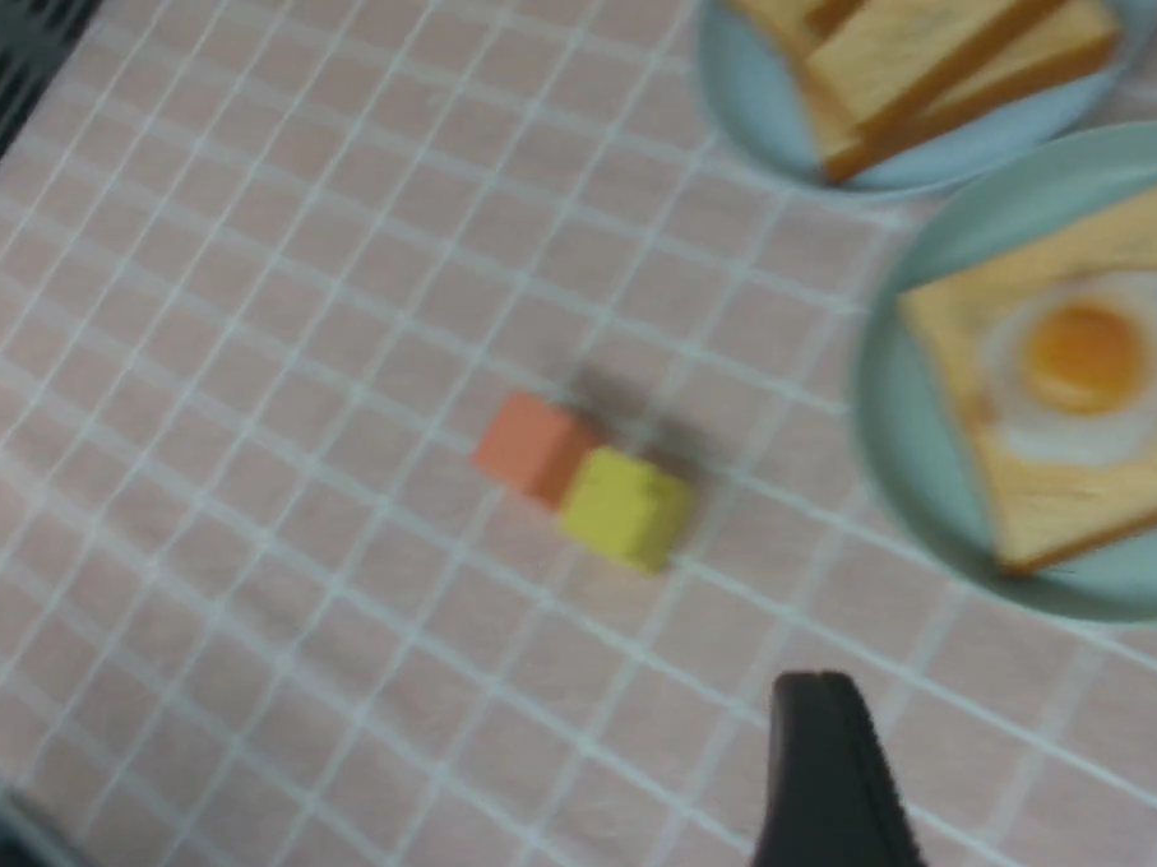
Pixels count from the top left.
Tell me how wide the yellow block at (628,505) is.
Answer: 1.8 inches.
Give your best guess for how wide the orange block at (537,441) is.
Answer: 1.6 inches.
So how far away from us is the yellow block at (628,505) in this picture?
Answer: 17.3 inches.
